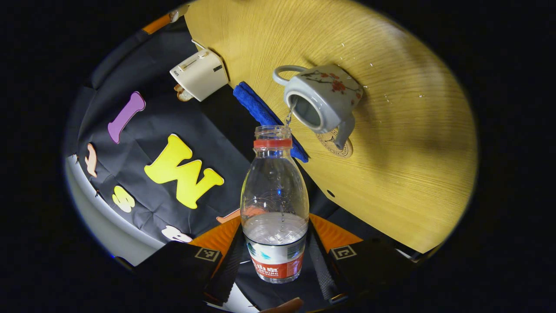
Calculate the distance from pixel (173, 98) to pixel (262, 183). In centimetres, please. 65.7
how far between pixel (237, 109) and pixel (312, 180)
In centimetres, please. 52.6
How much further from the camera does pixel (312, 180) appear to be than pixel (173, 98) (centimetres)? 26.2
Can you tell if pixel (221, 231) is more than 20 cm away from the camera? no
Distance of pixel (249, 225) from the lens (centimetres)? 9.3
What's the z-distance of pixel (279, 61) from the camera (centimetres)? 18.4
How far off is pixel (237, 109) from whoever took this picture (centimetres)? 52.9
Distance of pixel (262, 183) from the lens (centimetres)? 9.5
